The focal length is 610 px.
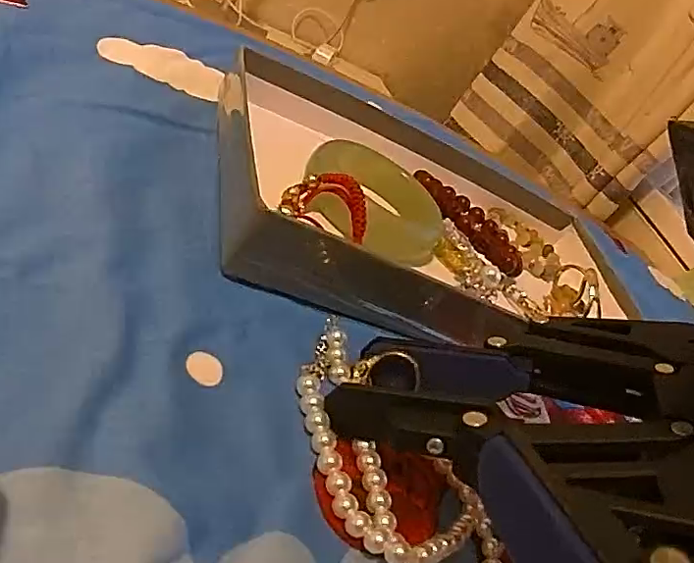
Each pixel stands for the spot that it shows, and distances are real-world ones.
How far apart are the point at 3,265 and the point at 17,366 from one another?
1.49 inches

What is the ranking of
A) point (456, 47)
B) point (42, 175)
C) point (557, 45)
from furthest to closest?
1. point (456, 47)
2. point (557, 45)
3. point (42, 175)

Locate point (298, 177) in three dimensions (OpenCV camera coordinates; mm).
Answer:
(-24, -54, 307)

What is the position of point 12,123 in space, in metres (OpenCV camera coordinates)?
(-0.131, -0.064, 0.208)

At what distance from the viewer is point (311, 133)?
0.361 metres

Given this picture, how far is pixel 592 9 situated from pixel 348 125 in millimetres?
703

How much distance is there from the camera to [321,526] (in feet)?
0.537

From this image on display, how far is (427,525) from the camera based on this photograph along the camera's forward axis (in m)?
0.186

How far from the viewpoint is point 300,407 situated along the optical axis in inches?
7.58

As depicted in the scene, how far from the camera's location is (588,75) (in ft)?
2.944

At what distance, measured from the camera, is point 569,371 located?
0.205 m

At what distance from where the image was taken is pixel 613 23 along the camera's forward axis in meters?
0.852

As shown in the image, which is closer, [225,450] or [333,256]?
[225,450]

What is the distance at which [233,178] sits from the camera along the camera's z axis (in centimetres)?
23.8

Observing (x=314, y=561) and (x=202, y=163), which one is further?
(x=202, y=163)

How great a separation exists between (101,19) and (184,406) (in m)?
0.275

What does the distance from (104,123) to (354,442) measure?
174 millimetres

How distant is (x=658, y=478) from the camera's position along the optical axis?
0.428 ft

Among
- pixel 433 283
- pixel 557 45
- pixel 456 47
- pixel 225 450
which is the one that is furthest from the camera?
pixel 456 47

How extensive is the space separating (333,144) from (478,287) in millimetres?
104

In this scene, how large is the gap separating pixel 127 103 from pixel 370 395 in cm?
18.4

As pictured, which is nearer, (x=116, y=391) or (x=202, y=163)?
(x=116, y=391)

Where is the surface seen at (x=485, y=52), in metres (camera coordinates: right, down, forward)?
(0.310, -0.480, 1.208)
